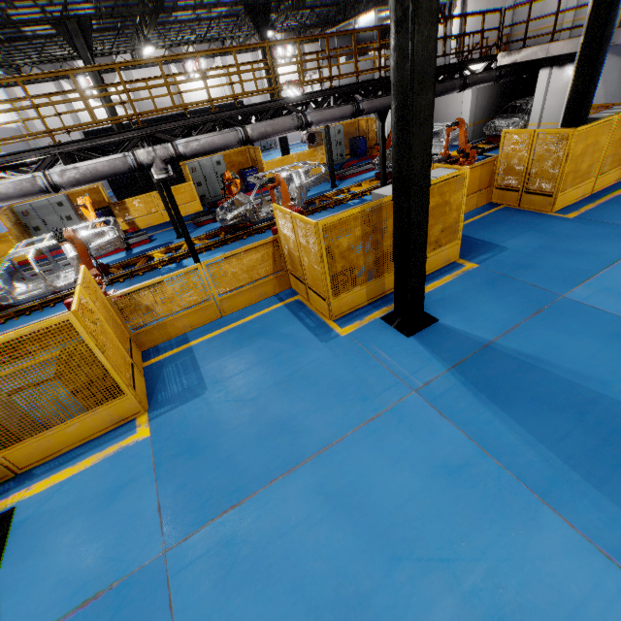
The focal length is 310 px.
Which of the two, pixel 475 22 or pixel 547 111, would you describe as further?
pixel 475 22

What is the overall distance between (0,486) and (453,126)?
17.3 meters

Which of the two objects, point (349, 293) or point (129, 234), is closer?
point (349, 293)

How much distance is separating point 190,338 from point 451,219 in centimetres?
678

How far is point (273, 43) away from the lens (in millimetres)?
8773

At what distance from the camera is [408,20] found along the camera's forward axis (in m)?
3.68

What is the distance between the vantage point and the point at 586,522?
3303mm

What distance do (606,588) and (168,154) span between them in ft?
35.3

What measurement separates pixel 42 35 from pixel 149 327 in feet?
70.7

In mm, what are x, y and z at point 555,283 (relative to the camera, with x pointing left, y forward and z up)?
(-5249, 6652, 572)

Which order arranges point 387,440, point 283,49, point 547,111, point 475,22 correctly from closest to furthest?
point 387,440 → point 547,111 → point 475,22 → point 283,49

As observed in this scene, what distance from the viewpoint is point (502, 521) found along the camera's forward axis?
3.43 m

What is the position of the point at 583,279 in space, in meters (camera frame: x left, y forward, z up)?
(-5.81, 6.60, 0.65)

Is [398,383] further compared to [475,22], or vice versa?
[475,22]

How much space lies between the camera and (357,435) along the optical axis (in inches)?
179

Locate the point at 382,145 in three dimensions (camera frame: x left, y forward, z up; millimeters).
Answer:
(-2754, 11828, 6302)

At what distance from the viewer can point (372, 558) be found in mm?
3357

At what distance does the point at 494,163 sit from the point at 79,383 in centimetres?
1257

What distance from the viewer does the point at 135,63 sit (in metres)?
7.59

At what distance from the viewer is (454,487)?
149 inches

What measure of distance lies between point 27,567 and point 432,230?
8.79 metres

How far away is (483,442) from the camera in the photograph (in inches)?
164

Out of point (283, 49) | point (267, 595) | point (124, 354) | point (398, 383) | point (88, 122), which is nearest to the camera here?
point (267, 595)
